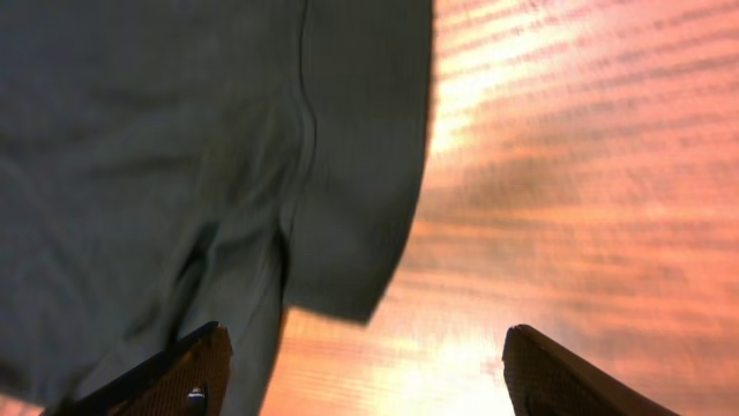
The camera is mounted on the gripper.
Input: How far does point [29, 185] sit from point [490, 336]? Measure in inches. No need to be exact. Number only.
Output: 13
Input: Which one is deeper in the image, point [214, 104] or point [159, 252]?
Output: point [159, 252]
Input: Need depth of point [166, 127] from the camera. Measure in inches. No need to be exact. Number only.
Output: 9
